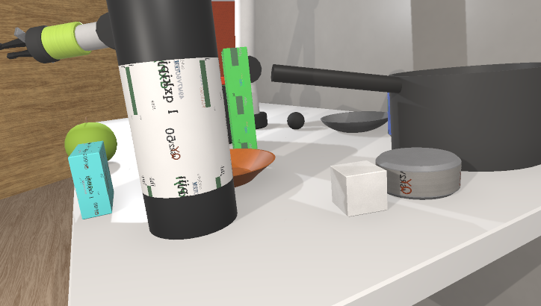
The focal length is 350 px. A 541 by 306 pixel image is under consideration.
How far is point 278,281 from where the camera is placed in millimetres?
239

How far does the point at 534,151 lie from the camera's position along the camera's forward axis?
40.9 centimetres

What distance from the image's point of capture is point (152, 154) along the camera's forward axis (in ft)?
0.979

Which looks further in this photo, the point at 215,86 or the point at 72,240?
the point at 72,240

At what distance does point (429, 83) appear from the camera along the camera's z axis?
0.419 metres

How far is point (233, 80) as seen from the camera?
1.798ft

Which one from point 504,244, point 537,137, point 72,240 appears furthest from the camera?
point 537,137

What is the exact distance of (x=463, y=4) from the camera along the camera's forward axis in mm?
691

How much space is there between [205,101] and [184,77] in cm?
2.6

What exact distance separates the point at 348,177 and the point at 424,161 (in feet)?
0.310

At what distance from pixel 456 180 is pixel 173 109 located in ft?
0.916

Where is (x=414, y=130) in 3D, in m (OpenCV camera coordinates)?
(0.184, -0.029, 0.451)

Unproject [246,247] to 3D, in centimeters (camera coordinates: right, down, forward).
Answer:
(-2.0, 7.8, 29.0)

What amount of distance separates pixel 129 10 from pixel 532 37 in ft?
2.134

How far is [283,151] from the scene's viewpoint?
606 millimetres

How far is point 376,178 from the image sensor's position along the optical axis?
324mm

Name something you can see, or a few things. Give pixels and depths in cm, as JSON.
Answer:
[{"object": "cube", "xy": [359, 187], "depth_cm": 32.3}, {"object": "can", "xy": [421, 172], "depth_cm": 34.0}, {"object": "box", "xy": [239, 97], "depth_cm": 55.5}, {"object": "pot", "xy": [461, 109], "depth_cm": 40.4}]

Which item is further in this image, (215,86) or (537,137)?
(537,137)
